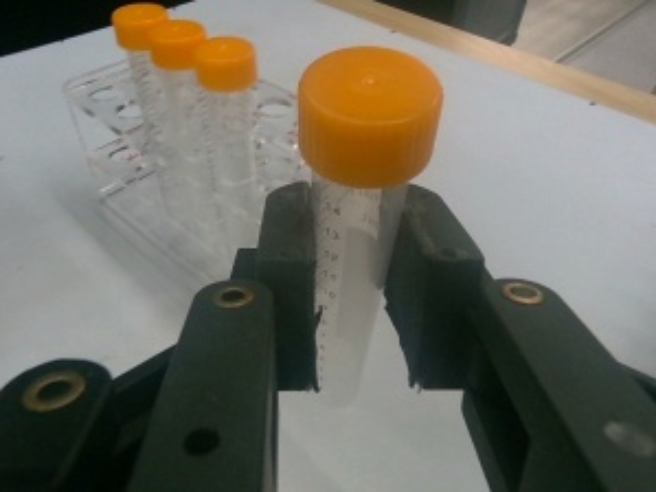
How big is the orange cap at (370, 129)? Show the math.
Actual size ≈ 2.0 cm
Edge pixels: (370, 47), (370, 187)
Apparent size = 187 − 47 = 140 px
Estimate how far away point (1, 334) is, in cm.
21.8
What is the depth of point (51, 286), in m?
0.24
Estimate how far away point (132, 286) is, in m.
0.24
